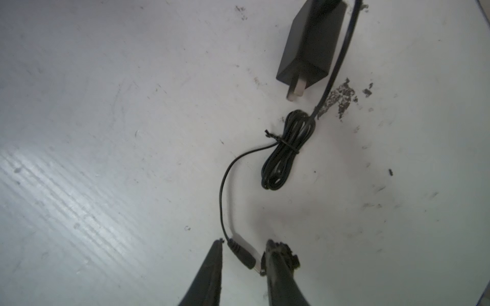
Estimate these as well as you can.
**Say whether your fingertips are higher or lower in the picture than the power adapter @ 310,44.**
Lower.

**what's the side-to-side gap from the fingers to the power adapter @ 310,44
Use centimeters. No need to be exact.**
4 centimetres to the right.

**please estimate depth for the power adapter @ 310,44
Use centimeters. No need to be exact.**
Approx. 11 centimetres.

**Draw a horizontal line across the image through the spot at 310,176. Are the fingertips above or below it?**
Below.

